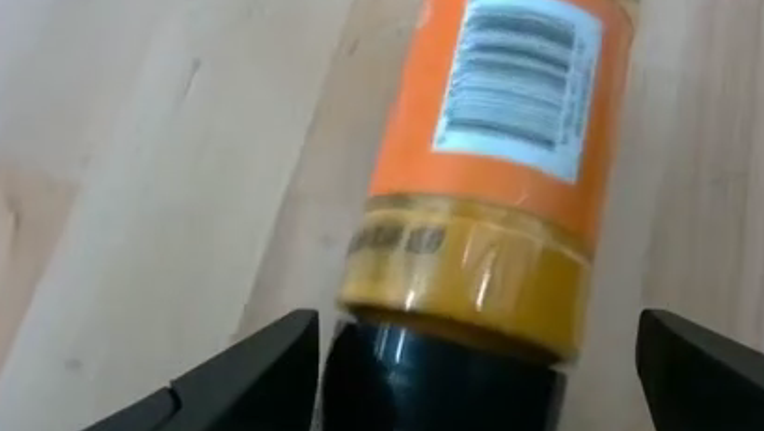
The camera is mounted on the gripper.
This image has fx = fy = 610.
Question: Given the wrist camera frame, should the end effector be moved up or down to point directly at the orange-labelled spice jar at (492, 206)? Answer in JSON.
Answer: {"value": "up"}

